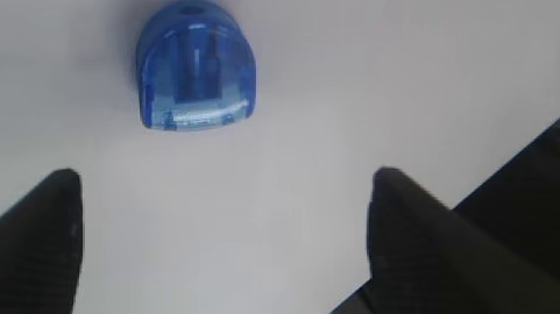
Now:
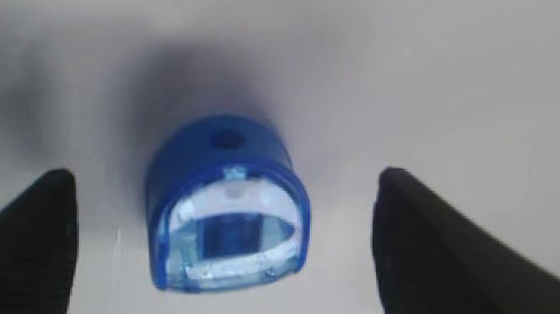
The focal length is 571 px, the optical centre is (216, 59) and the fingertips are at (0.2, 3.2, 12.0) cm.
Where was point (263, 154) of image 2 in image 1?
[219, 18]
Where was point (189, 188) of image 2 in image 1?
[163, 41]
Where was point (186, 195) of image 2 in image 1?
[162, 47]
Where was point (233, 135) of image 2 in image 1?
[197, 8]
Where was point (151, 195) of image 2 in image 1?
[138, 58]
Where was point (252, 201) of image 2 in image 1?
[211, 55]
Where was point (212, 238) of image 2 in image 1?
[184, 87]
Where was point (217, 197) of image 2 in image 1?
[185, 51]
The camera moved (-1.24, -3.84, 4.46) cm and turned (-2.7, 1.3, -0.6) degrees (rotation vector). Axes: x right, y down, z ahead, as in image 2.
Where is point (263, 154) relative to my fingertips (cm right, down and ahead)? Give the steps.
Match in image 1: (219, 18)
Lens distortion: small
With the camera's turn undone = (219, 18) rotated by (2.7, -1.3, 0.6) degrees = (207, -9)
Shift in y = -9 - 154 = -163 px
Pixels from centre = -9 - 59 = -68 px
Depth = (focal length * move down - pixels from centre * move ahead) / shift = (571 * (-3.84) - (-68) * 4.46) / (-163) = (-2192.64 - (-303.28)) / (-163) = -1889.36 / (-163) = 11.6 cm
Right of the camera = (x - centre x) * depth / focal length = (263 - 216) * 11.6 / 571 = 1.0 cm
Down from the camera = (y - centre y) * depth / focal length = (154 - 59) * 11.6 / 571 = 1.9 cm
From the fingertips = (right, down, depth) - fingertips = (1.0, 1.9, 11.6) - (0.2, 3.2, 12.0) = (0.8, -1.3, -0.4) cm
If I closed now, would that point be between the fingertips? maybe
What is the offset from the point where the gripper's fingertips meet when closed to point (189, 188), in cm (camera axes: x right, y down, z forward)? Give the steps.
Match in image 1: (163, 41)
Lens distortion: small
With the camera's turn undone = (163, 41) rotated by (2.7, -1.3, 0.6) degrees = (150, 13)
Shift in y = 13 - 188 = -175 px
Pixels from centre = 13 - 59 = -46 px
Depth = (focal length * move down - pixels from centre * move ahead) / shift = (571 * (-3.84) - (-46) * 4.46) / (-175) = (-2192.64 - (-205.16)) / (-175) = -1987.48 / (-175) = 11.4 cm
Right of the camera = (x - centre x) * depth / focal length = (189 - 216) * 11.4 / 571 = -0.5 cm
Down from the camera = (y - centre y) * depth / focal length = (188 - 59) * 11.4 / 571 = 2.6 cm
From the fingertips = (right, down, depth) - fingertips = (-0.5, 2.6, 11.4) - (0.2, 3.2, 12.0) = (-0.7, -0.6, -0.6) cm
If I closed now, would that point be between the fingertips? yes
